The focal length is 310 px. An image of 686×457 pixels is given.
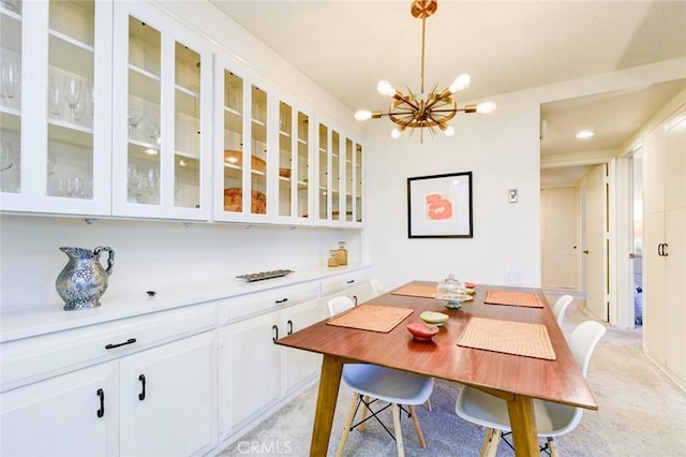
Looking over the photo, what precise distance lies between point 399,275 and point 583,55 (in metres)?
2.39

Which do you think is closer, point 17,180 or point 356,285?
point 17,180

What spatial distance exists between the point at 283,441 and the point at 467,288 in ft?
5.15

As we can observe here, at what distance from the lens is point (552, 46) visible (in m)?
2.20

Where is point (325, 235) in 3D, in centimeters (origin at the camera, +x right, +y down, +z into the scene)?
(-19, 8, 337)

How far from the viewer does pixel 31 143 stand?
1.18m

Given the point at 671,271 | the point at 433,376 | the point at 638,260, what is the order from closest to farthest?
the point at 433,376, the point at 671,271, the point at 638,260

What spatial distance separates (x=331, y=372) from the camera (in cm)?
133

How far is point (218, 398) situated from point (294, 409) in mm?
630

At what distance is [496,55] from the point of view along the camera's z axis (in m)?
2.32

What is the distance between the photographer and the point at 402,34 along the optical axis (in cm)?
208

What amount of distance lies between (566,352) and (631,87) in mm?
2512

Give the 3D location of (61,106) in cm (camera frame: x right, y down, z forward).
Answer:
(-118, -51, 131)

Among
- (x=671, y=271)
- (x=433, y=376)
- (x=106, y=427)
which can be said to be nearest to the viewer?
(x=433, y=376)

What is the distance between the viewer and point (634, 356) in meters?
3.02

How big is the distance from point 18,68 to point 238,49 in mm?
1167

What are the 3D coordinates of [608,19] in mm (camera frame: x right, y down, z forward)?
(1629, -1280, 1912)

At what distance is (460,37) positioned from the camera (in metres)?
2.10

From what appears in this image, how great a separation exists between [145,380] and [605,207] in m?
5.27

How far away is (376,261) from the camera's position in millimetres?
3510

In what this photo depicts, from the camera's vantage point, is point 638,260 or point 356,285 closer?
point 356,285

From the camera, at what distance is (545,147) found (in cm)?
418

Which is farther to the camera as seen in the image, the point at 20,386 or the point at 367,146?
the point at 367,146
